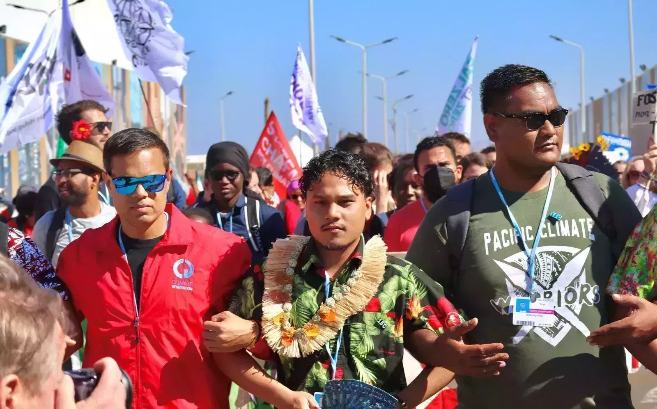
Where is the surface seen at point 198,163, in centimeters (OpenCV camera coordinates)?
(-855, -274, 4966)

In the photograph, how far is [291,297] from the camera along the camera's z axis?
345cm

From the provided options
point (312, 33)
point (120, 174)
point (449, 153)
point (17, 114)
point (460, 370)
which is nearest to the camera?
point (460, 370)

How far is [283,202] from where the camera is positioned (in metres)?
8.75

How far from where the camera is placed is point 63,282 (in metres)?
3.76

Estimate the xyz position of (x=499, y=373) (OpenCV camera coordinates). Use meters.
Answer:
(0.77, 0.76, 3.40)

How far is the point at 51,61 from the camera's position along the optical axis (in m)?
8.38

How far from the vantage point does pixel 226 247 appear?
3.81 m

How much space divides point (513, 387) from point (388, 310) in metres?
0.65

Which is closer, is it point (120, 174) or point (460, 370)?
point (460, 370)

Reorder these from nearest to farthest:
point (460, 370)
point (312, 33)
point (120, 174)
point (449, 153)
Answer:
point (460, 370) → point (120, 174) → point (449, 153) → point (312, 33)

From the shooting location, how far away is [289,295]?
3.45 meters

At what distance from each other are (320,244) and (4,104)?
5.32 meters

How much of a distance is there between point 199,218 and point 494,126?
2.84 m

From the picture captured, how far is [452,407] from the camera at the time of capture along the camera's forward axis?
5188 millimetres

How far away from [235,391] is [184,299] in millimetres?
1938

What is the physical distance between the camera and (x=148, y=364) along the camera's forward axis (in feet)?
11.7

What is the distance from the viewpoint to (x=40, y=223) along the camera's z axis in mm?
5465

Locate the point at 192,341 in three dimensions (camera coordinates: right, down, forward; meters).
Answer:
(-0.66, 0.66, 3.62)

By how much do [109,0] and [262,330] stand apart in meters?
6.73

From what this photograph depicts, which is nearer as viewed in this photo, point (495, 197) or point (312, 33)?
point (495, 197)

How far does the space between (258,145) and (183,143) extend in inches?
1435
